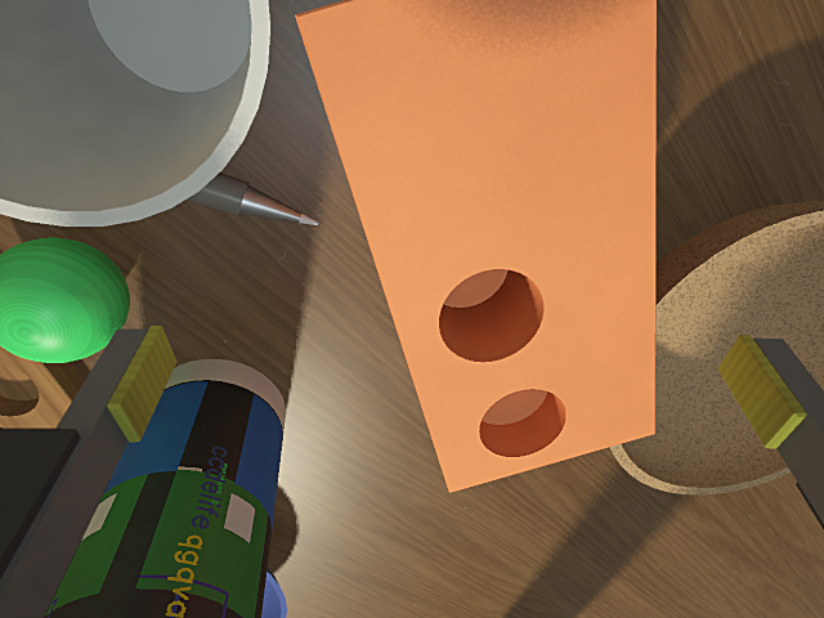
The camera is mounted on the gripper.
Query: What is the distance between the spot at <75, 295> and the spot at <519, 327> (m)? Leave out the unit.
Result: 0.138
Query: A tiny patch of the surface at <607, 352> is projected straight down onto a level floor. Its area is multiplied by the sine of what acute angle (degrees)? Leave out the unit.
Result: 90
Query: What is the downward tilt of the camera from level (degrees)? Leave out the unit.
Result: 59
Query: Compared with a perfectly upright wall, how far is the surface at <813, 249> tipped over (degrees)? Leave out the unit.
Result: 53
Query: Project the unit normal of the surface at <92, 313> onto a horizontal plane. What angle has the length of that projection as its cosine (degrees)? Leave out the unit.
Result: 40
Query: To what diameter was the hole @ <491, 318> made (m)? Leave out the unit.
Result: 0.028
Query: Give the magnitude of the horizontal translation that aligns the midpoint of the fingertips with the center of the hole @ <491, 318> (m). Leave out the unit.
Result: 0.021
